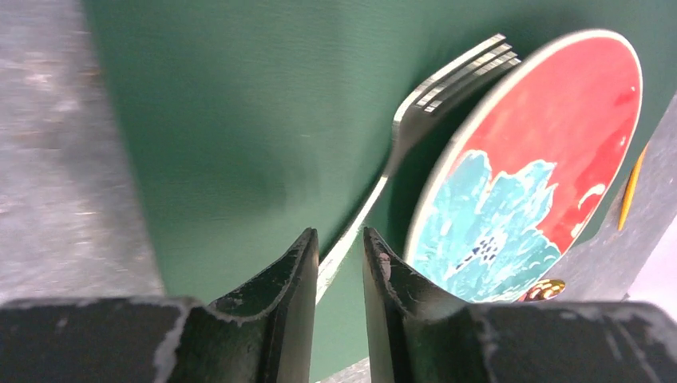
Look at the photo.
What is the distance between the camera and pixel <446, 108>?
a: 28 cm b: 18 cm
b
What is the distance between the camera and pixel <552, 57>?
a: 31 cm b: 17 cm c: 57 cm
b
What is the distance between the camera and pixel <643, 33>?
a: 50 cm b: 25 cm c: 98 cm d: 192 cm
b
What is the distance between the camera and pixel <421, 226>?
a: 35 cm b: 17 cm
b
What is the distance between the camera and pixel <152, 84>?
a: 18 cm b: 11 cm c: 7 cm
b
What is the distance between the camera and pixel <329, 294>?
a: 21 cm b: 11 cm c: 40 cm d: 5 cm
a
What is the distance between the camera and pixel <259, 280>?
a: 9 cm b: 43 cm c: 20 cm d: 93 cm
a
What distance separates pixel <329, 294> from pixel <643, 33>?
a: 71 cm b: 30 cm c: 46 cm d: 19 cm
b
